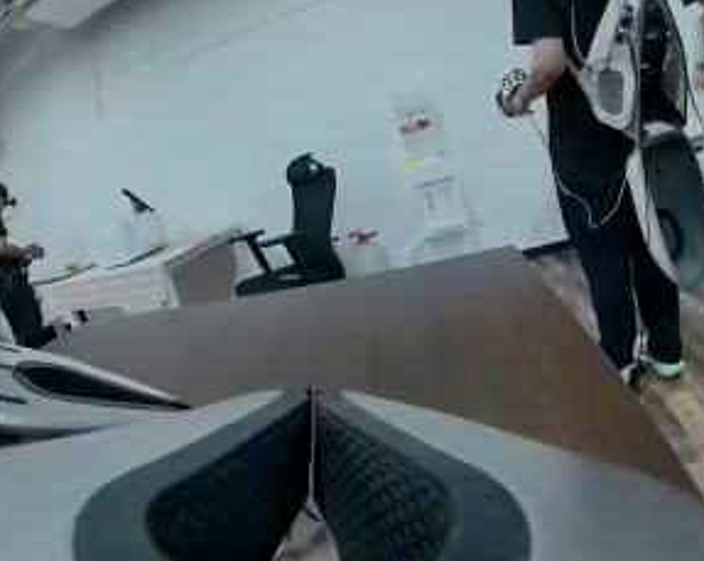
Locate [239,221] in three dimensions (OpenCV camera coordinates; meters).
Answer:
(-0.840, -0.428, 2.659)

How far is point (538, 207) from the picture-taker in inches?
88.56

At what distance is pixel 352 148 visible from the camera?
91.58 inches

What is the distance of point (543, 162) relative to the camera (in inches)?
84.58

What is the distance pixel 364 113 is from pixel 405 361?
6.950 feet

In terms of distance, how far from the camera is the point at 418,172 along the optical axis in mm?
2166

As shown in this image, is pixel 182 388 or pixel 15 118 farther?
pixel 15 118

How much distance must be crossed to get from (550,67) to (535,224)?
1.61 metres

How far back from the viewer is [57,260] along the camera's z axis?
10.501 ft

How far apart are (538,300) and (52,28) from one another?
14.162 feet

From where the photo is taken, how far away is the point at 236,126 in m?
2.42

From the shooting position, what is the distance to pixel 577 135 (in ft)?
3.05

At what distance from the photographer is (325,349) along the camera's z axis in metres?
0.56

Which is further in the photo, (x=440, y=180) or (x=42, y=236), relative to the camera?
(x=42, y=236)

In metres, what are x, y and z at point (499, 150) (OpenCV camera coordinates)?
(0.937, -0.789, 2.174)

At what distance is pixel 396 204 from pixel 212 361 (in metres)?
1.98

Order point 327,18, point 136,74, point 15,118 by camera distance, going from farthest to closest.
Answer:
point 15,118
point 136,74
point 327,18

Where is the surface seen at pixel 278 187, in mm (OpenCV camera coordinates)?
(-516, -650, 2513)

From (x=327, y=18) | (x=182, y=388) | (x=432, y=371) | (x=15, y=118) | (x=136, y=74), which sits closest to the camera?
(x=432, y=371)

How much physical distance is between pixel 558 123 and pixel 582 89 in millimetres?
125

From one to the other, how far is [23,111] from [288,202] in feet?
10.31

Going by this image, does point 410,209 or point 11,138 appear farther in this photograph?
point 11,138

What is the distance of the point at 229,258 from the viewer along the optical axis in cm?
259.6
